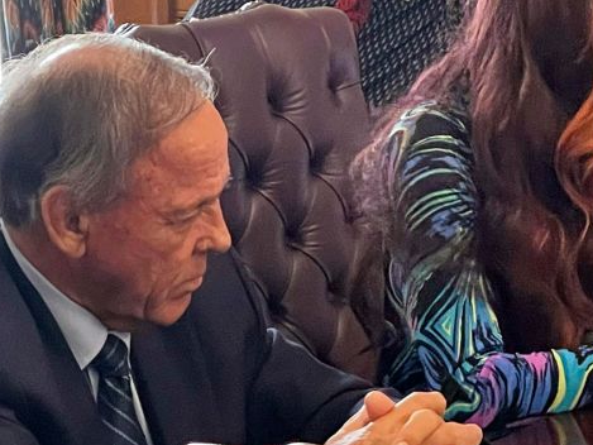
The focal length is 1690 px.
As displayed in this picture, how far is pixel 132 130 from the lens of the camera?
4.85ft

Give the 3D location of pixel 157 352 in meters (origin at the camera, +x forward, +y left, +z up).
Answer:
(1.63, 0.13, -0.12)

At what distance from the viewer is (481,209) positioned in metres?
2.00

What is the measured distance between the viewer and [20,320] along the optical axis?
1458mm

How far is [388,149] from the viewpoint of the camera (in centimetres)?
205

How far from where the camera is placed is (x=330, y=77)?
2208 millimetres

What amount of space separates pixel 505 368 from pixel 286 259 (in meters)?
0.43

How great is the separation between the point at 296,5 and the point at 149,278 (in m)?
2.12

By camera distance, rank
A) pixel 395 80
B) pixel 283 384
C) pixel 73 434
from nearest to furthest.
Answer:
pixel 73 434
pixel 283 384
pixel 395 80

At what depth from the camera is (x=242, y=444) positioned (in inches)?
68.5

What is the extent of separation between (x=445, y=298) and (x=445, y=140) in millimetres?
210

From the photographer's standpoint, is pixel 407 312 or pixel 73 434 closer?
pixel 73 434

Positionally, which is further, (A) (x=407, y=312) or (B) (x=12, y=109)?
(A) (x=407, y=312)

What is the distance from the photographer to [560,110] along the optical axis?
2.01 meters

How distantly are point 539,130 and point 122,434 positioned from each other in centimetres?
70

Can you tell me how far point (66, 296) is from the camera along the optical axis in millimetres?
1535

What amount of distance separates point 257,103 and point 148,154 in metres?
0.62

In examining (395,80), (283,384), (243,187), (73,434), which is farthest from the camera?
(395,80)

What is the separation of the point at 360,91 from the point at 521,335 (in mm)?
453

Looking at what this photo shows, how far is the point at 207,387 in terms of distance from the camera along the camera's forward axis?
1671 millimetres

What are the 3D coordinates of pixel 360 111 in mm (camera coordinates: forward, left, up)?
(2248, -86, 147)

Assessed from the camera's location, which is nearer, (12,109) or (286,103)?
(12,109)

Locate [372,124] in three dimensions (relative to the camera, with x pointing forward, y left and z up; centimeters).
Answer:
(249, -11, 14)
